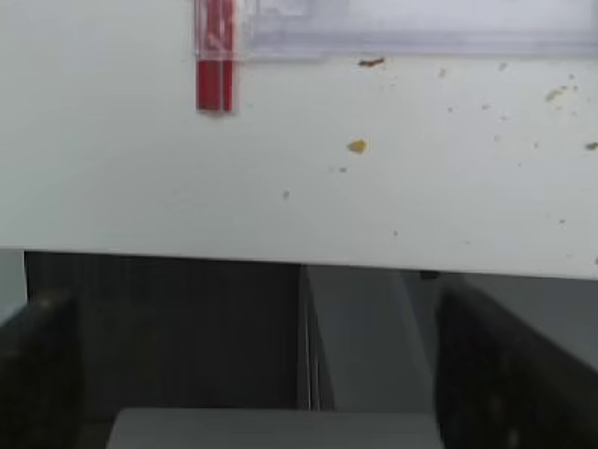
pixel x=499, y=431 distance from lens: 9.9 cm
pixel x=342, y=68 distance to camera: 21.0 cm
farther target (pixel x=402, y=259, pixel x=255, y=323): pixel x=255, y=323
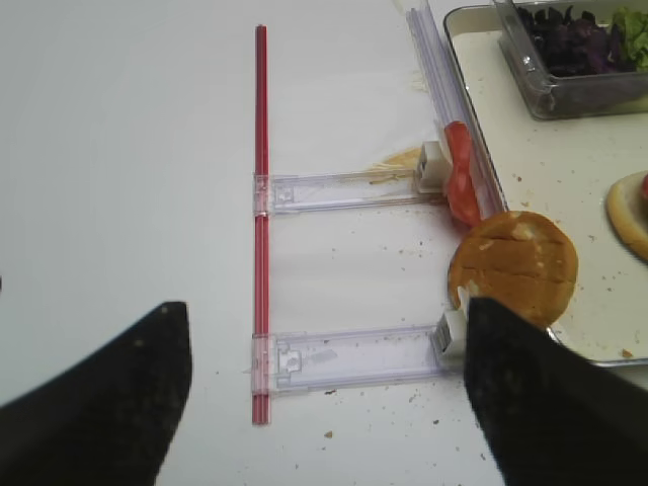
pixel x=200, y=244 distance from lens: 38.5 cm
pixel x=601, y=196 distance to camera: 39.5 cm
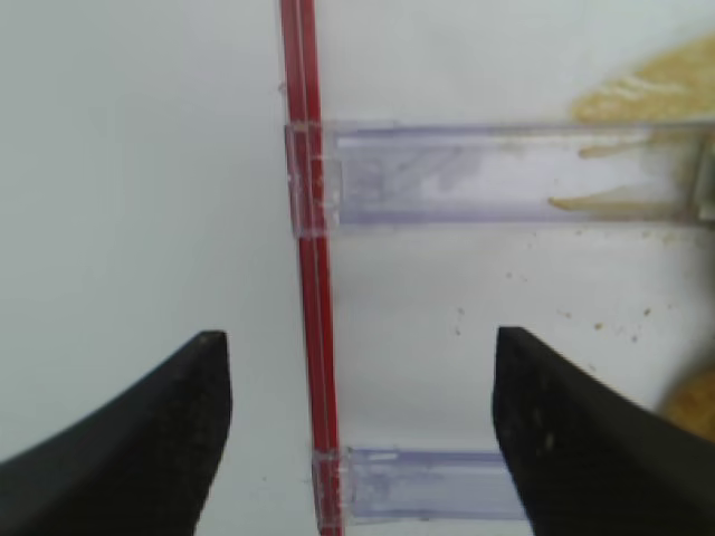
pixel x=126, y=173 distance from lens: 19.6 cm
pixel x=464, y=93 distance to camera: 17.7 cm
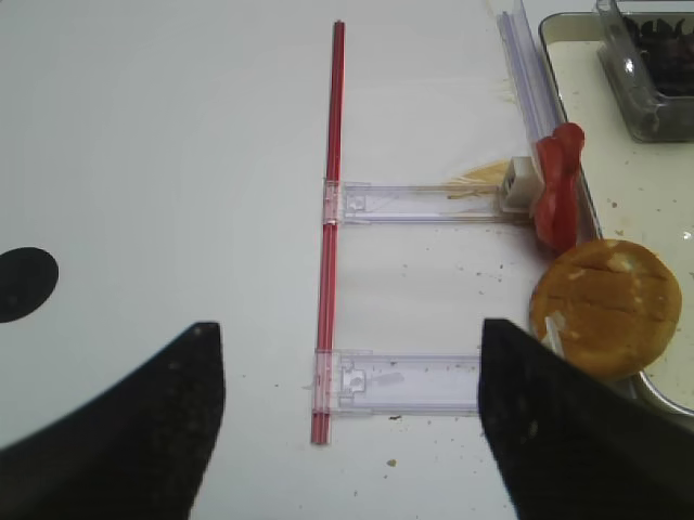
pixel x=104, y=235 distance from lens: 40.1 cm
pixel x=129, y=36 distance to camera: 53.6 cm
